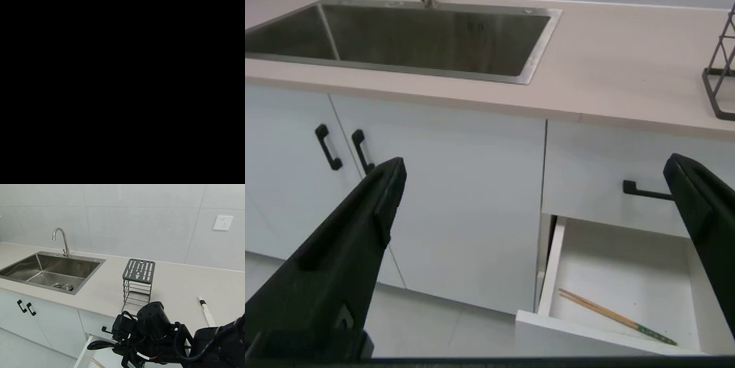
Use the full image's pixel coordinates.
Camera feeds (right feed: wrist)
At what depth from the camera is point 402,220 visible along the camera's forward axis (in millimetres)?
792

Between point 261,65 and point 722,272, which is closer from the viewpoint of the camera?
point 722,272

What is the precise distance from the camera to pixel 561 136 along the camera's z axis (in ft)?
1.769

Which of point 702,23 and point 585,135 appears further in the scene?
point 702,23

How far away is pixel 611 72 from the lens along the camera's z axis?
0.593 meters

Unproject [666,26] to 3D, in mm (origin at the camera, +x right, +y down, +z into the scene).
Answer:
(408, -364, 771)

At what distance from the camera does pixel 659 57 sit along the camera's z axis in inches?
25.05

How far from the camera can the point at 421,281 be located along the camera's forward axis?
0.950m

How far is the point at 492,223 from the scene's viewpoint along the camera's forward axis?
71.8 centimetres

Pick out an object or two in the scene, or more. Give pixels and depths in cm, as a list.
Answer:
- drawer (624, 278): 74.1 cm
- chopsticks (614, 317): 67.5 cm

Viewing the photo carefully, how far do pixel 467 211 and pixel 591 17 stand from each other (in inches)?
22.70

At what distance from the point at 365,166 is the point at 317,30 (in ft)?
1.768

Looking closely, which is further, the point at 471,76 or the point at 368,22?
the point at 368,22

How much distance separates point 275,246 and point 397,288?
370 mm

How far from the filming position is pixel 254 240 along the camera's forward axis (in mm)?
1060

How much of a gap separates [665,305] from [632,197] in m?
0.283

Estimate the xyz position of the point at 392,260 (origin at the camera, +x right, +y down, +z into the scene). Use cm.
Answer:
(-25.4, 20.0, 91.7)

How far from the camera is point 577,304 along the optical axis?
0.701m
